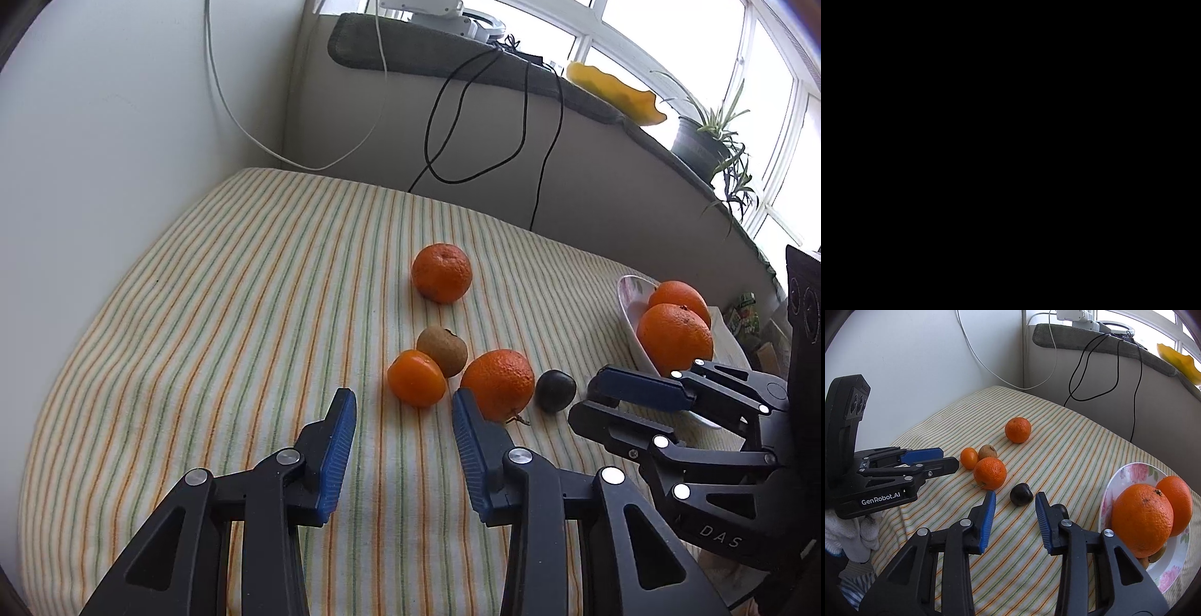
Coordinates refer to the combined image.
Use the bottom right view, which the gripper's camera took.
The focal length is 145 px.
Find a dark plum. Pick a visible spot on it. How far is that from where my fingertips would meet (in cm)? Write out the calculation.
Where the fingertips would meet: at (1014, 498), depth ≈ 12.9 cm
Dark plum: at (1021, 496), depth ≈ 14.2 cm
Ahead = object depth - fingertip depth = 14.2 - 12.9 = 1.3 cm
Right of the fingertips ≈ 0.6 cm
Down from the fingertips ≈ 0.2 cm
Straight-line distance = √(ahead² + right² + down²) = √(1.3² + 0.6² + 0.2²) = 1.4 cm
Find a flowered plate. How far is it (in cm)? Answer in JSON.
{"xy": [1130, 471], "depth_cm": 13.5}
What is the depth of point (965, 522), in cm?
7.3
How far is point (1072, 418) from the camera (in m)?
0.25
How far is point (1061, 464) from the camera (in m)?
0.18
